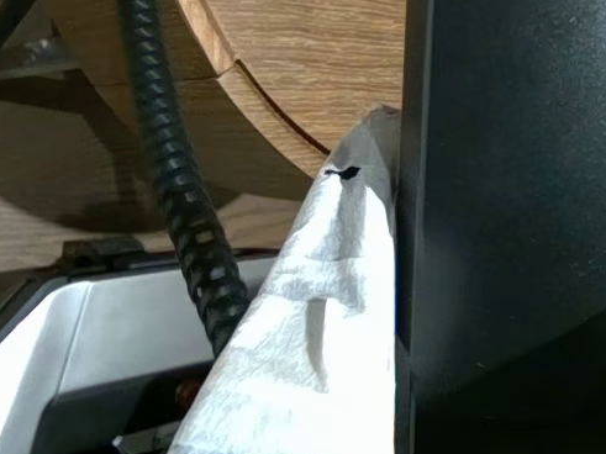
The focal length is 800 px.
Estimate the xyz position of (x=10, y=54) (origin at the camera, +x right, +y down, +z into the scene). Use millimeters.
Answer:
(-251, -153, 756)

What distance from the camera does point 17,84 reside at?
0.931 m

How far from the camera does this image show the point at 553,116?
0.268 feet

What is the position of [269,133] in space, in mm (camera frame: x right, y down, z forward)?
(-14, -48, 419)

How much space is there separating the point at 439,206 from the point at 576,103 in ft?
0.061

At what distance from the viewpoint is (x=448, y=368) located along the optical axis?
8.9 cm

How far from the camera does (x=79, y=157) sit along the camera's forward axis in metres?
0.983

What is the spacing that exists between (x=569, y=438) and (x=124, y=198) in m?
0.962

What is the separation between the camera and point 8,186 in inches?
37.13

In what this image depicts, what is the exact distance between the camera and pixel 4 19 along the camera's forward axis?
2.860 feet

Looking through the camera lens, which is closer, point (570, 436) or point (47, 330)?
point (570, 436)

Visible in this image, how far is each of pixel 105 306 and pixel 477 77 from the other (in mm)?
650

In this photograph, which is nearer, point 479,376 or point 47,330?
point 479,376

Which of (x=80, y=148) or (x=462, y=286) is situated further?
(x=80, y=148)

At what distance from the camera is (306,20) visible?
431 mm

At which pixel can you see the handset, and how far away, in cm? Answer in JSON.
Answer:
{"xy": [554, 30], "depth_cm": 8.0}

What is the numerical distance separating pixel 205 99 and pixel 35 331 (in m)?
0.332

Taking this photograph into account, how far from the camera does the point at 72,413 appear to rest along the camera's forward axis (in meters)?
0.700
